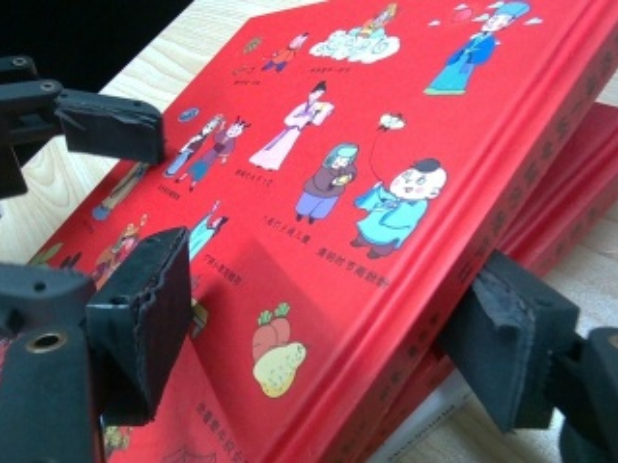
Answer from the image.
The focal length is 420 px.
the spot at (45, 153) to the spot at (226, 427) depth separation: 23.9 cm
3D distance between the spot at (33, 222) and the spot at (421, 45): 26.6 cm
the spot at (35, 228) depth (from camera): 25.9 cm
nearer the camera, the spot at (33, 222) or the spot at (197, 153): the spot at (197, 153)
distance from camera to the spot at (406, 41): 11.1 cm
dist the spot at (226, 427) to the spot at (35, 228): 25.1 cm
